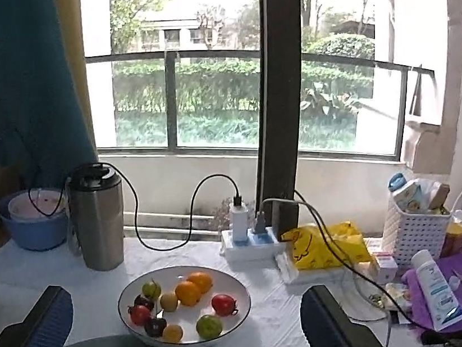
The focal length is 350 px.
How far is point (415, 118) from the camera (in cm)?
186.6
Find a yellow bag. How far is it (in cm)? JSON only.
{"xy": [310, 252], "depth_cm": 50.3}
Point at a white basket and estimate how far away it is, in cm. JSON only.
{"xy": [410, 234], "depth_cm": 46.5}
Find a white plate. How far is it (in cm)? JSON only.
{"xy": [186, 318], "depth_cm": 44.7}
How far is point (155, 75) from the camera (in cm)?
201.9
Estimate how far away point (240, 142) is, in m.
2.130
